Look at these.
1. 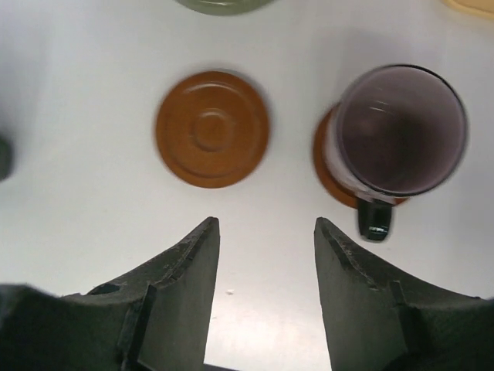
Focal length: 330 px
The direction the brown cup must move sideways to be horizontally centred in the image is left.
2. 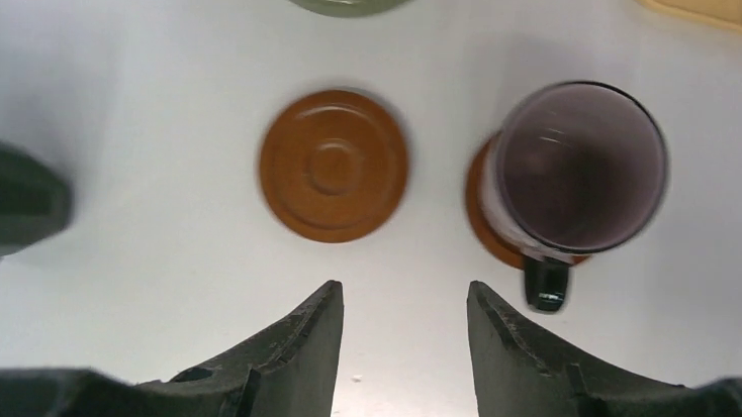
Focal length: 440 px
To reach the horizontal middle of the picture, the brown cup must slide left.
